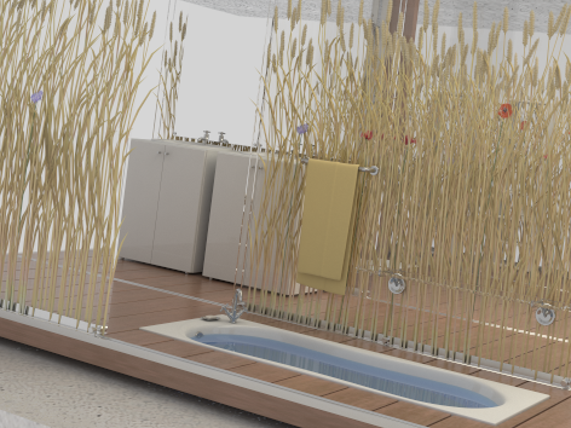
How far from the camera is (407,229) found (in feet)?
17.4

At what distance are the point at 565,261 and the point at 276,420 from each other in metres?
1.51

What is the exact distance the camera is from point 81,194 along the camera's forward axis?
185 inches

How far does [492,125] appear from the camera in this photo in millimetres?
5067

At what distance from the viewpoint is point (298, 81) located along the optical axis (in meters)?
5.59

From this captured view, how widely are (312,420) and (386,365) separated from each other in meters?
0.97

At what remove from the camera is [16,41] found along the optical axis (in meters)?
4.90

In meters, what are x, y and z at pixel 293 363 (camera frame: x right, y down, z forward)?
(0.03, 0.67, 4.91)

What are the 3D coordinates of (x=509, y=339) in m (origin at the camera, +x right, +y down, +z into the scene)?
(1.02, 0.57, 5.05)

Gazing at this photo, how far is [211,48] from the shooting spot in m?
7.34

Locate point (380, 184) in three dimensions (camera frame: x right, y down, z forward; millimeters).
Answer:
(469, -149, 5356)

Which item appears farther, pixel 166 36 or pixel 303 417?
pixel 166 36

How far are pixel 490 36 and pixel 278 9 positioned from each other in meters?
1.18

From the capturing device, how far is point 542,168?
4954 mm

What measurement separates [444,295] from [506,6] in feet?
4.58

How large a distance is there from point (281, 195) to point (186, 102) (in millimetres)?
2036

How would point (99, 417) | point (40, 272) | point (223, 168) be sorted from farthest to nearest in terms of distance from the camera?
point (223, 168), point (40, 272), point (99, 417)

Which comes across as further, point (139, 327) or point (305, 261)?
point (305, 261)

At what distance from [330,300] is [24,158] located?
5.58ft

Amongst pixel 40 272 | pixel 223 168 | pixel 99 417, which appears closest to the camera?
pixel 99 417

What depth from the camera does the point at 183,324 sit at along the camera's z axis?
5180 millimetres

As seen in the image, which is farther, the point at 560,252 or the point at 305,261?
the point at 305,261

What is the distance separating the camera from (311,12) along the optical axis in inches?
218
